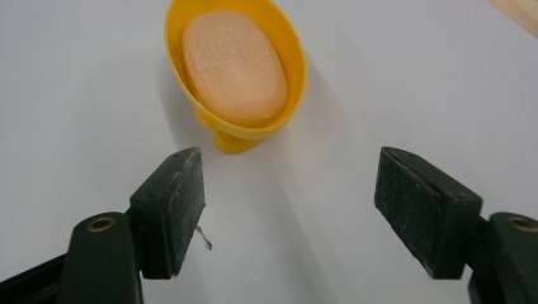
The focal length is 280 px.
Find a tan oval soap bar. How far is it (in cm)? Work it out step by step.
Pixel: (234, 67)
Opposite edges: (192, 82), (275, 55)
Span in pixels = √((275 - 192)² + (82 - 55)²) = 87 px
True span ≈ 5.5 cm
Distance from the camera = focal length · true span / span in pixels = 280 · 5.5 / 87 = 17.7 cm
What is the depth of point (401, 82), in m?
0.220
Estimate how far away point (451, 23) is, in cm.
25.8
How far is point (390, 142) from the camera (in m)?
0.193
